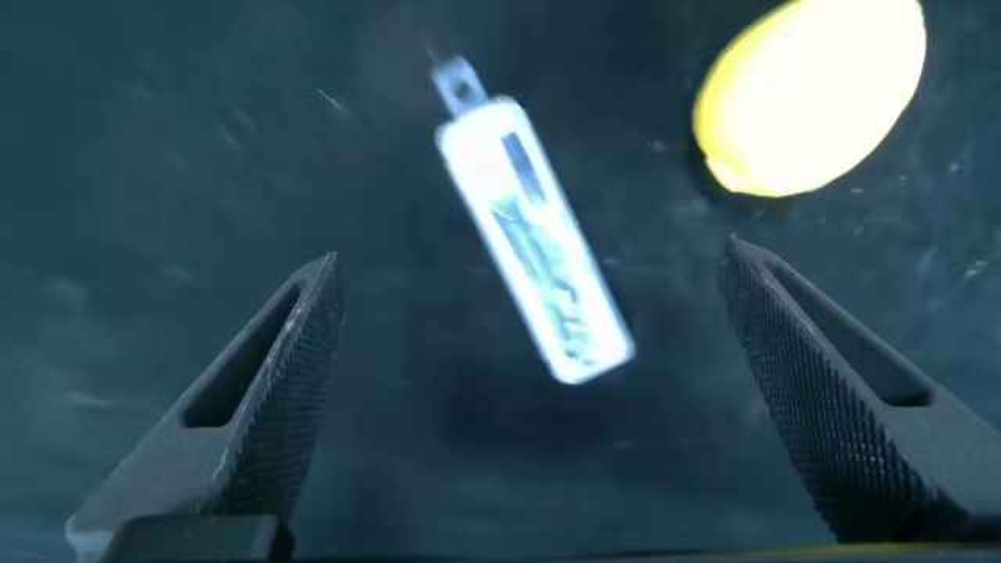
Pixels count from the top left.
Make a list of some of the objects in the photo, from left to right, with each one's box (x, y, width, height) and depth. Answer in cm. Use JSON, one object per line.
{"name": "white usb flash drive", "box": [432, 58, 201, 327], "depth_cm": 20.2}
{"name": "yellow lemon", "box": [693, 0, 233, 197], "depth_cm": 17.0}

